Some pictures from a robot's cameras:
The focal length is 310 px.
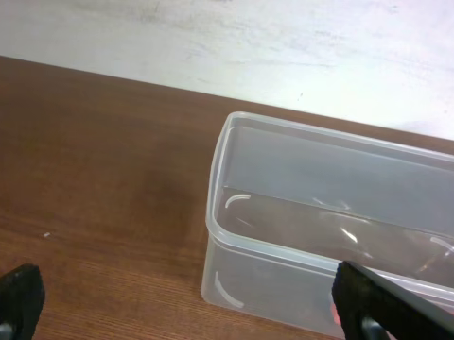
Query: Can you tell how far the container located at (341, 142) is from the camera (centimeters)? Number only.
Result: 33.3
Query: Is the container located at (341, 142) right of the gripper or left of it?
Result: right
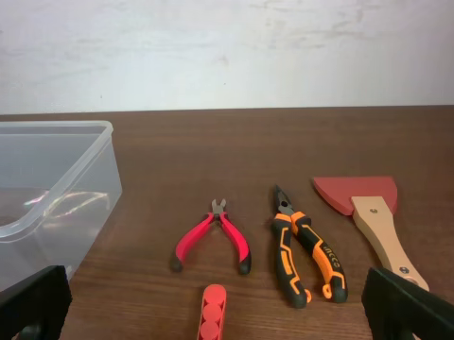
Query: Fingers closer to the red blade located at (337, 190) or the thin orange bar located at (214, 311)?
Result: thin orange bar
